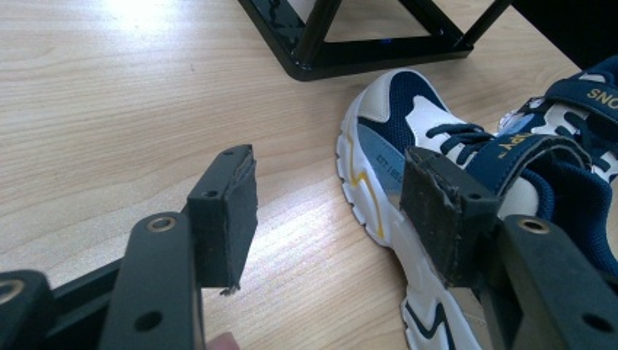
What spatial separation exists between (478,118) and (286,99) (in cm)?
21.1

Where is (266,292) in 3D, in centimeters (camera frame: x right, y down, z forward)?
(-2.2, 5.9, 16.0)

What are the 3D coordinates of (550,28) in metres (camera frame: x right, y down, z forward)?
(0.460, -0.280, 0.598)

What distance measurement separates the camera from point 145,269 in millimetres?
60

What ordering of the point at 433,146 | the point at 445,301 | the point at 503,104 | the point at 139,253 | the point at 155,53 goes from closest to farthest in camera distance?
1. the point at 139,253
2. the point at 445,301
3. the point at 433,146
4. the point at 155,53
5. the point at 503,104

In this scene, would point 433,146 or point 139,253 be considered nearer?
point 139,253

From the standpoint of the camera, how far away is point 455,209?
79 millimetres

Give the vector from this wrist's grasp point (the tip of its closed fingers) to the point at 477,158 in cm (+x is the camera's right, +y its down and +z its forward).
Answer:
(7.4, -0.3, 3.9)

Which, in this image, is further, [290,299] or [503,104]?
[503,104]

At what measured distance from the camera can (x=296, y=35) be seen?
259mm

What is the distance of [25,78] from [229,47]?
0.412ft

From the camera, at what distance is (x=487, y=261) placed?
77 mm

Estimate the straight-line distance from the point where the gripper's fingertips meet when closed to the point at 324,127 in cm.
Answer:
13.1

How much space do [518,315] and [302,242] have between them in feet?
0.410

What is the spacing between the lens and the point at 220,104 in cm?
21.0

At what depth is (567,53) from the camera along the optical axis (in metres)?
0.578

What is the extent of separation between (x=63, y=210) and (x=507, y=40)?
1.883 feet

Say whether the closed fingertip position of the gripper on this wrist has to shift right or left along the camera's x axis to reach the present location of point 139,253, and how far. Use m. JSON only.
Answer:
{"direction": "left", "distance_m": 0.040}

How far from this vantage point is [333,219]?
0.197 m

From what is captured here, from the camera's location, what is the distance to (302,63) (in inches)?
9.60

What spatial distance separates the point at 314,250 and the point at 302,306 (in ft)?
0.105

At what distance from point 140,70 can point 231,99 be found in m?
0.058

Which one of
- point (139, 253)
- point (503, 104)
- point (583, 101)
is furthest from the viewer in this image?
point (503, 104)

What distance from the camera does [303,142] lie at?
0.722ft

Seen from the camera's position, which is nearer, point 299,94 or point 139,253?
point 139,253

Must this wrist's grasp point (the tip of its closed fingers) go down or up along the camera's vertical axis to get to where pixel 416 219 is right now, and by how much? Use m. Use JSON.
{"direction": "down", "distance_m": 0.019}

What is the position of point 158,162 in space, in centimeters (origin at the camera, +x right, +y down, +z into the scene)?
(-8.3, -0.7, 17.4)
